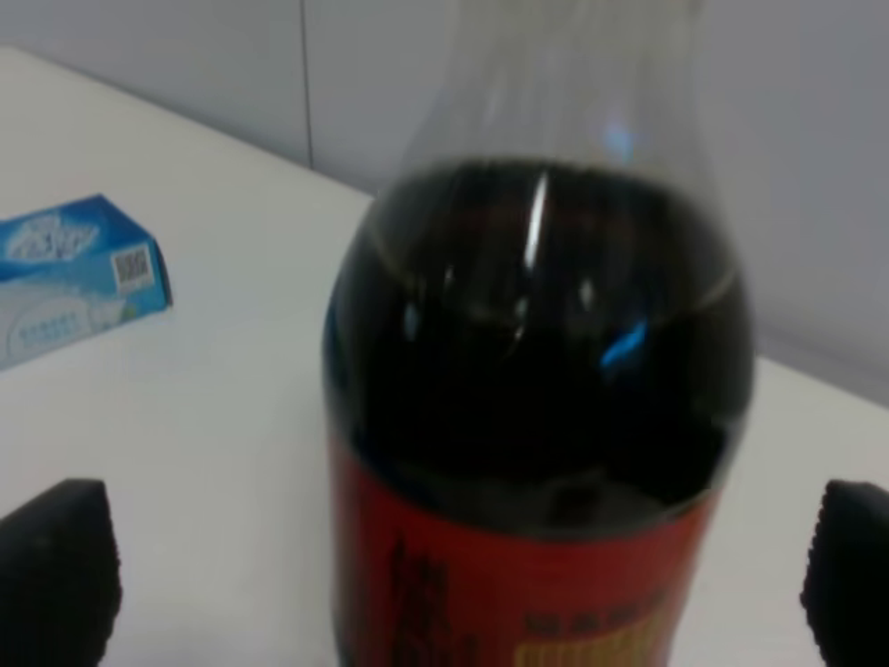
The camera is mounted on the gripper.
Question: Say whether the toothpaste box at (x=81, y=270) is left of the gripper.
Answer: Yes.

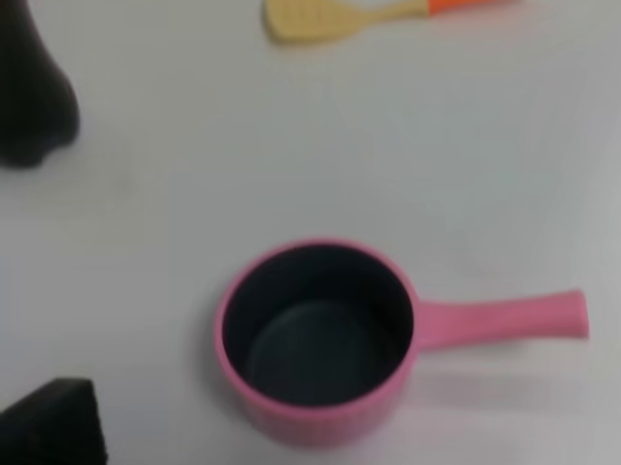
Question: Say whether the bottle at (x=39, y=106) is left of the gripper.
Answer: Yes.

